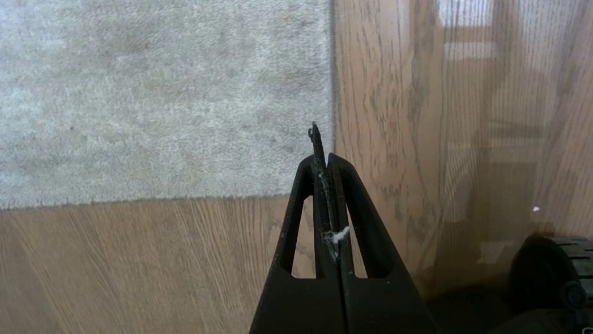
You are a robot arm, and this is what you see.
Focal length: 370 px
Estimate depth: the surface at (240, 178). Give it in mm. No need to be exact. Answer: 472 mm
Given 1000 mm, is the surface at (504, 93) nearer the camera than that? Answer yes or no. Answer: yes
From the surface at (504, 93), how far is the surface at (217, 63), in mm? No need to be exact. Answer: 346 mm
